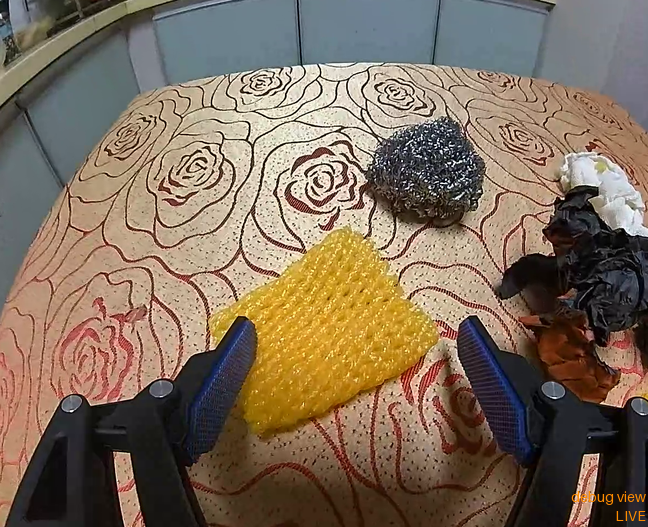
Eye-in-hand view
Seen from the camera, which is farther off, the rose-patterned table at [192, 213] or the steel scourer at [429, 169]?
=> the rose-patterned table
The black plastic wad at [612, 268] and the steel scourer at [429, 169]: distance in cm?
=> 9.8 cm
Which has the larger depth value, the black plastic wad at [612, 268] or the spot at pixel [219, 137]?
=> the spot at pixel [219, 137]
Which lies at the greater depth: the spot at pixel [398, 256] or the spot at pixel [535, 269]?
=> the spot at pixel [398, 256]
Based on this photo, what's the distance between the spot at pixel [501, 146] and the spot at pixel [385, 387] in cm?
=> 20.2 cm
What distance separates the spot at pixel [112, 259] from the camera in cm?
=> 17.6 cm
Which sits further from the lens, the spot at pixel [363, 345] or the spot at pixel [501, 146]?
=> the spot at pixel [501, 146]
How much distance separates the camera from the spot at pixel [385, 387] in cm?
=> 12.8 cm
